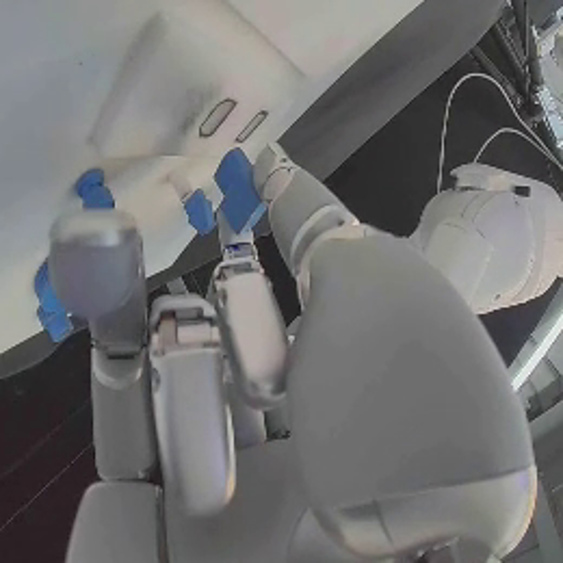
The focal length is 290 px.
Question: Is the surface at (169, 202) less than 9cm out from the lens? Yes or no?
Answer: No.

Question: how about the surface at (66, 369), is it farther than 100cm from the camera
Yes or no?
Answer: No.

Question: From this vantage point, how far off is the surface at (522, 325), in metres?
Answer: 1.08m.

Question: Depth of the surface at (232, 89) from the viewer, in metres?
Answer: 0.13m.

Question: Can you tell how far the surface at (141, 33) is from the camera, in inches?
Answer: 3in.

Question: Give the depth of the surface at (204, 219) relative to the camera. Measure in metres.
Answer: 0.20m.

